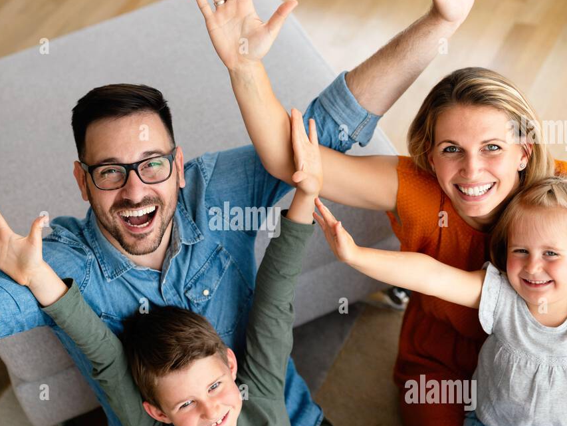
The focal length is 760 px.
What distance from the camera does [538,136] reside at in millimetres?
1530

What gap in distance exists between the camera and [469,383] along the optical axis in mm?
1729

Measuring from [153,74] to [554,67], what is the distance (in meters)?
1.53

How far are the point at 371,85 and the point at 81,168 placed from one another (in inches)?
23.3

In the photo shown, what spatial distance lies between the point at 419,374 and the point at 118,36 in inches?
51.4

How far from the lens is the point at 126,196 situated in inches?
56.4

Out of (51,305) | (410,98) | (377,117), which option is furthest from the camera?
(410,98)

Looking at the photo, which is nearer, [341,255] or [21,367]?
[341,255]

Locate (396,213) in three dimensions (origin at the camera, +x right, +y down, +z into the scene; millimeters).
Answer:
(240, 1, 1645)

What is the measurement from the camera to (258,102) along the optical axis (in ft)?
4.70

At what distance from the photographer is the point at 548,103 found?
2.74m

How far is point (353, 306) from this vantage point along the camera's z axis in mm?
2251

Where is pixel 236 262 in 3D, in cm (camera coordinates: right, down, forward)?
(-10, 11, 163)

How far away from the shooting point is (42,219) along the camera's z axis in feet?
4.16

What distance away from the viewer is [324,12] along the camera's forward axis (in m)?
3.24

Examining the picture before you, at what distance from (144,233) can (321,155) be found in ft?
1.26

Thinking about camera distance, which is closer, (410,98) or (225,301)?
(225,301)

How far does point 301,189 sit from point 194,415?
479 mm

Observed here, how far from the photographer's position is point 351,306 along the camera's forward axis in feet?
7.38

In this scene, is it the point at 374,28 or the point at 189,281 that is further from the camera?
the point at 374,28

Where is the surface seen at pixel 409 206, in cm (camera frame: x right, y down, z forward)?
(26, -1, 160)

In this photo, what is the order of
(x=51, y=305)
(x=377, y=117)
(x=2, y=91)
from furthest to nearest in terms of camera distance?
(x=2, y=91) → (x=377, y=117) → (x=51, y=305)

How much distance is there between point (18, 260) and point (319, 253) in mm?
818
